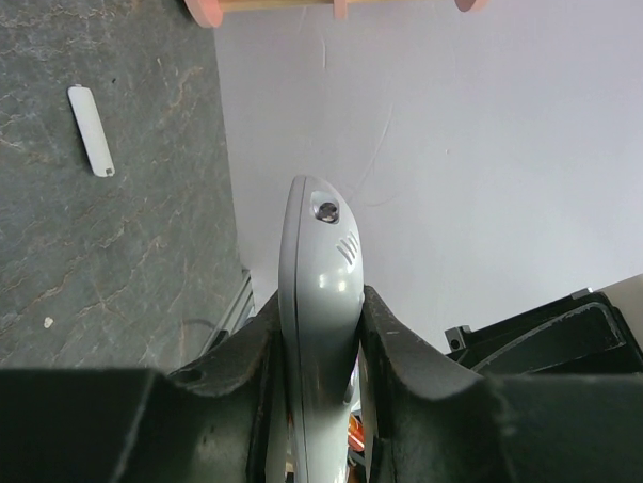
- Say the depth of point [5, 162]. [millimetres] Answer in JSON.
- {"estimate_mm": 221}
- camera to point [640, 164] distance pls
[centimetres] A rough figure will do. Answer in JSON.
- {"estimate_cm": 70}
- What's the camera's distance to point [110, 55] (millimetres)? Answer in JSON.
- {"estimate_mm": 329}
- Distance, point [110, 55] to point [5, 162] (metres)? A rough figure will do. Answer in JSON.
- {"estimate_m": 0.15}
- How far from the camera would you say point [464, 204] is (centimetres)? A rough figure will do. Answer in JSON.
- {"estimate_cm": 74}
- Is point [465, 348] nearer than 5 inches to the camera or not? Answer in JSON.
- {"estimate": false}
